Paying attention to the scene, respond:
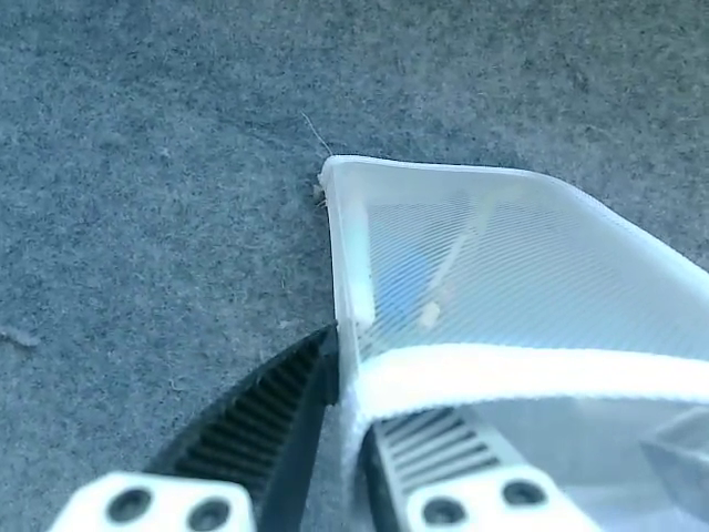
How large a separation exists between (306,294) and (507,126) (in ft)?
0.500

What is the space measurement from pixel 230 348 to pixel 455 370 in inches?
8.48

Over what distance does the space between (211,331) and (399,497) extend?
0.763ft

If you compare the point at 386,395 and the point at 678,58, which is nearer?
the point at 386,395

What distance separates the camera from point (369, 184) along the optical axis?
25.7cm

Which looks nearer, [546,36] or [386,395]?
[386,395]

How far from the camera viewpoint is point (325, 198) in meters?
0.292

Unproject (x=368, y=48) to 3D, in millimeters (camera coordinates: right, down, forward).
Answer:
(7, -126, 289)

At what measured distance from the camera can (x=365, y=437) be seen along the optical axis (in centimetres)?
9.7

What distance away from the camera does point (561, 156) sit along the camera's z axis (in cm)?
29.2

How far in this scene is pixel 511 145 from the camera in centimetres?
29.2

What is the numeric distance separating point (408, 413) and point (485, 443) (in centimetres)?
1.5

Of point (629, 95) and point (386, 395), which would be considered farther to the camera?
point (629, 95)

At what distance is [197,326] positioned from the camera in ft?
0.959

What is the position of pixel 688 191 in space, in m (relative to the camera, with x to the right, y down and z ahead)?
(0.193, -0.044, 0.291)

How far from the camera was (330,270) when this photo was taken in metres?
0.292

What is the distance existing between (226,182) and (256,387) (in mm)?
208

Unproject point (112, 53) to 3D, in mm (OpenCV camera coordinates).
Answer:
(-135, -119, 279)

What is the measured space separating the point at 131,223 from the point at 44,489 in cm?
16.3

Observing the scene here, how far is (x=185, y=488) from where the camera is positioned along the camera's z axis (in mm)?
75

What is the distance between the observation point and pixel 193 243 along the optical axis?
0.964ft
